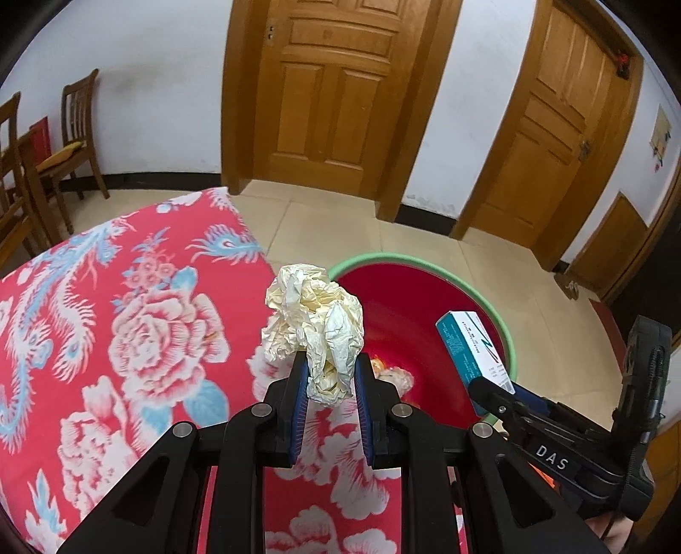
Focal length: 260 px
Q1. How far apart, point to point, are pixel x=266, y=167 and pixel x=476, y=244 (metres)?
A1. 1.369 m

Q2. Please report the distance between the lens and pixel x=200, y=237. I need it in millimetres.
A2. 272 mm

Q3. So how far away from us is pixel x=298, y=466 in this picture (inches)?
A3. 5.7 in

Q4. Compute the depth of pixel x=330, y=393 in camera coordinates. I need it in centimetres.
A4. 12.2 cm

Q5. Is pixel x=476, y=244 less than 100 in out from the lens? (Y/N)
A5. Y

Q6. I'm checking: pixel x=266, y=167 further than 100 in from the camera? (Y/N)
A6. N

